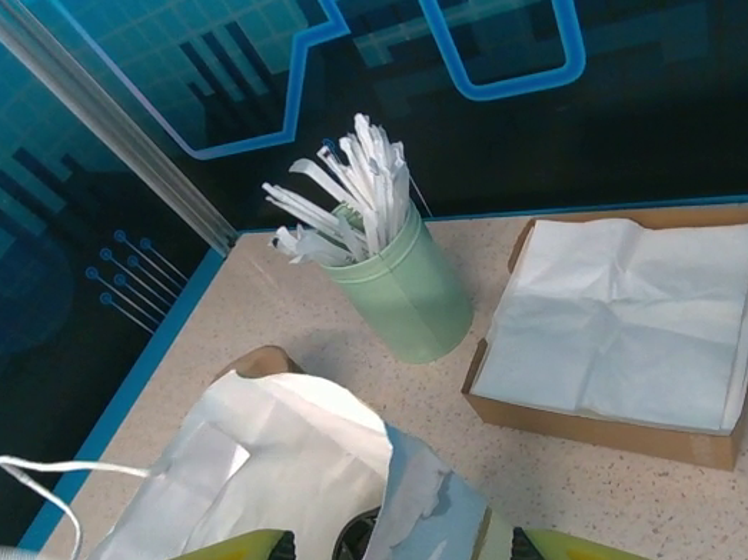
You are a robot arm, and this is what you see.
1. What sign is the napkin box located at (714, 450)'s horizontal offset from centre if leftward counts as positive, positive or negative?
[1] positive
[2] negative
2
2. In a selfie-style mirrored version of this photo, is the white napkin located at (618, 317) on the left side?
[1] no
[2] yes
2
